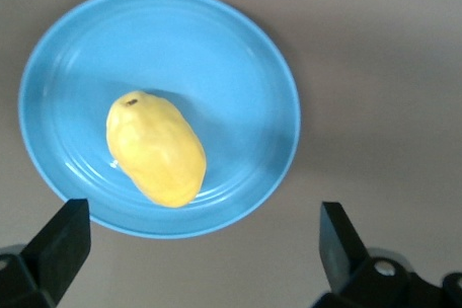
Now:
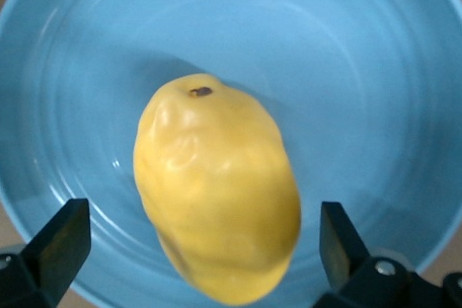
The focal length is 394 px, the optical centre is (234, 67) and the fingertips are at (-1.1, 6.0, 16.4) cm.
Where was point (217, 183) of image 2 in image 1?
[147, 147]
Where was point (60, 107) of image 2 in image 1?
[64, 116]
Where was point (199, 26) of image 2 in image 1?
[130, 64]
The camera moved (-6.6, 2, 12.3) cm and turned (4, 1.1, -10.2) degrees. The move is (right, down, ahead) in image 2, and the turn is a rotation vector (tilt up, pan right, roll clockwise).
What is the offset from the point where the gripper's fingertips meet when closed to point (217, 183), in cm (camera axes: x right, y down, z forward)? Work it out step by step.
Same point in image 1: (147, 147)
Lens distortion: small
Without the rotation = (147, 147) rotated by (-4, -1.1, 10.2) degrees = (122, 159)
Disparity in x = 122 - 217 = -95 px
Pixels from centre = 122 - 234 = -112 px
Depth = (focal length · move right - pixels from centre · move ahead) / disparity = (394 · (-6.6) - (-112) · 12.3) / (-95) = (-2600.4 - (-1377.6)) / (-95) = -1222.8 / (-95) = 12.9 cm
Right of the camera = (x - centre x) · depth / focal length = (217 - 234) · 12.9 / 394 = -0.6 cm
Down from the camera = (y - centre y) · depth / focal length = (183 - 67) · 12.9 / 394 = 3.8 cm
Offset = (right, down, depth) - fingertips = (-0.6, 3.8, 12.9) - (-1.1, 6.0, 16.4) = (0.5, -2.2, -3.5) cm
Between the fingers? no
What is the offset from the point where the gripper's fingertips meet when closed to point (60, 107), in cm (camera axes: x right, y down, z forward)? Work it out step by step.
Same point in image 1: (64, 116)
Lens distortion: small, but the shift is too small to rely on once the turn is undone
Estimated depth ≈ 16.6 cm
Right of the camera = (x - centre x) · depth / focal length = (60 - 234) · 16.6 / 394 = -7.3 cm
Down from the camera = (y - centre y) · depth / focal length = (107 - 67) · 16.6 / 394 = 1.7 cm
Offset = (right, down, depth) - fingertips = (-7.3, 1.7, 16.6) - (-1.1, 6.0, 16.4) = (-6.2, -4.3, 0.2) cm
Between the fingers? no
